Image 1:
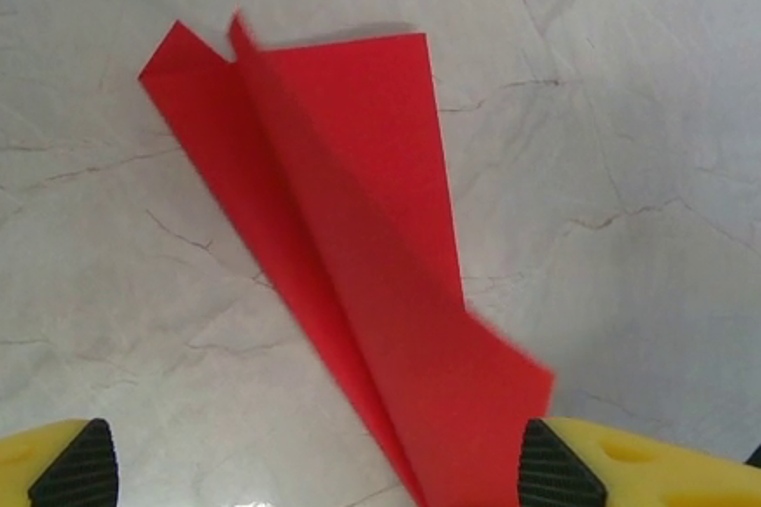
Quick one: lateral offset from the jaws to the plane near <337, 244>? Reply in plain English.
Roughly 6 mm right for the plane near <337, 244>.
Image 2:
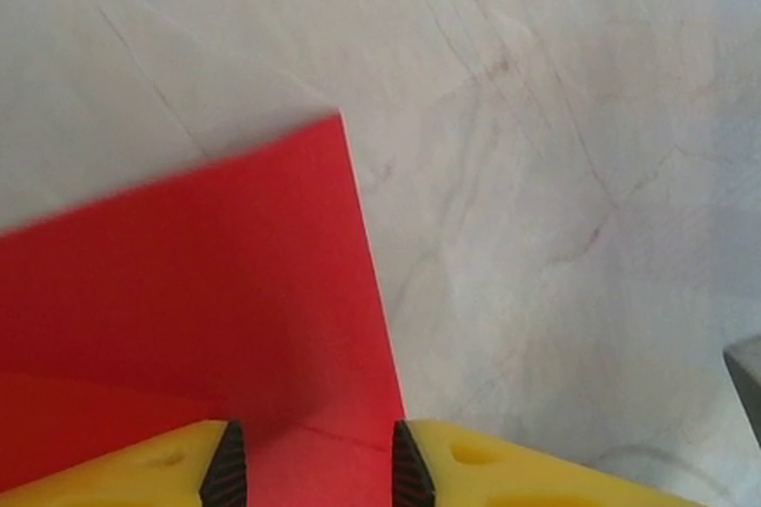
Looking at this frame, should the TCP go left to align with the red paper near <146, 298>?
yes
